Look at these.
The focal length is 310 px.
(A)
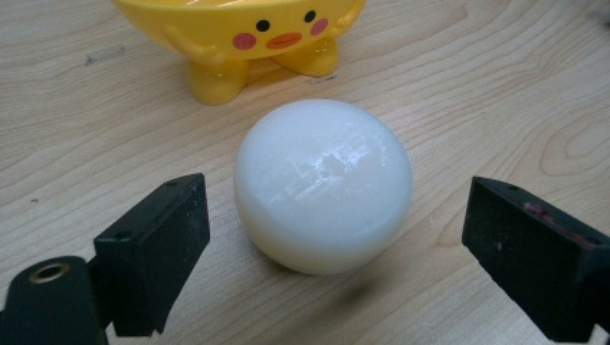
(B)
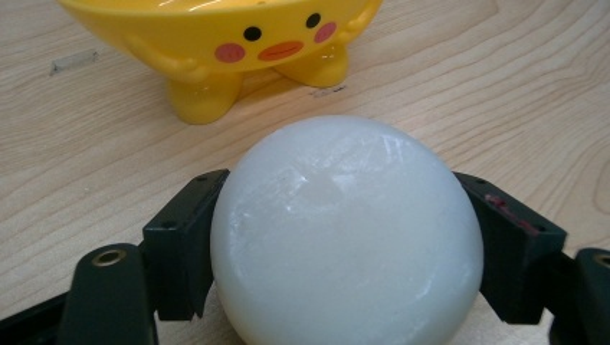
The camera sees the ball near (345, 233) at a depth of 6.8 centimeters.
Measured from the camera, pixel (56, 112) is 13.7 centimeters away.
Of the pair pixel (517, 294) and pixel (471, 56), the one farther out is pixel (471, 56).
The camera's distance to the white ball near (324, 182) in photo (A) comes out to 10.2 centimeters.
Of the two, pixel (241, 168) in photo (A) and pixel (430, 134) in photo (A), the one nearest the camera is pixel (241, 168) in photo (A).
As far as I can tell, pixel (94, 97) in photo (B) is 14.2 centimeters from the camera.
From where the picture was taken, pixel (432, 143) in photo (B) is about 14.2 centimeters away.
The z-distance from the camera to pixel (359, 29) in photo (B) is 12.0 centimeters.
